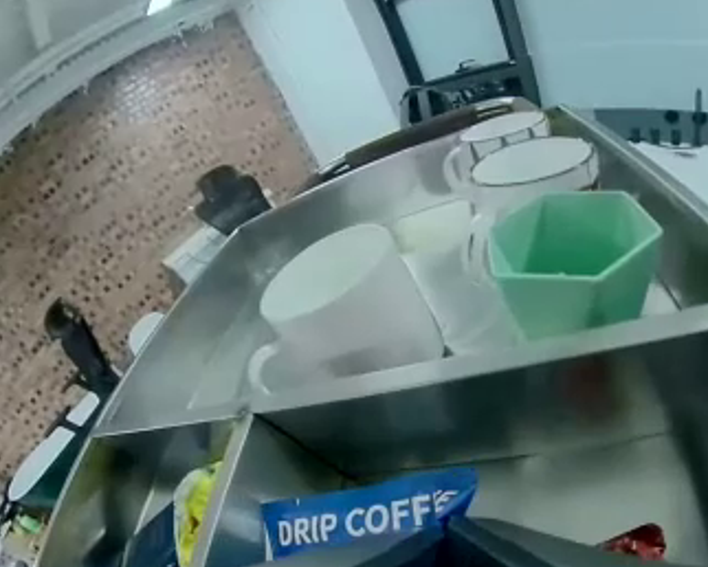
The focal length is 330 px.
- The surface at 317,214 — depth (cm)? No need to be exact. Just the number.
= 46
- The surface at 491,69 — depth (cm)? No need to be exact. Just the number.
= 212
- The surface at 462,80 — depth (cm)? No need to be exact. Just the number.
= 233
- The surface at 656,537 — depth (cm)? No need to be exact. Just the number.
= 6
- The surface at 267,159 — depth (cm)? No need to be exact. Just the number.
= 344
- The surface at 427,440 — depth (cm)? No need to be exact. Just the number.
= 13
